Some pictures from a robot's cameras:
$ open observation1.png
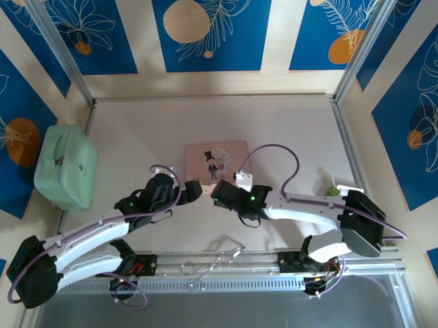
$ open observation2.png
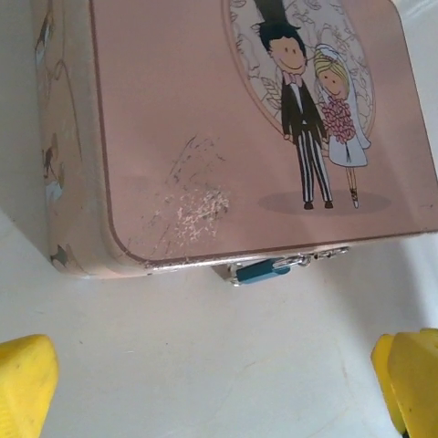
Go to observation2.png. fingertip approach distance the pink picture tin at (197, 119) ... 76 millimeters
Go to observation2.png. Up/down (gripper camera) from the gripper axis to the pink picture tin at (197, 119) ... Up
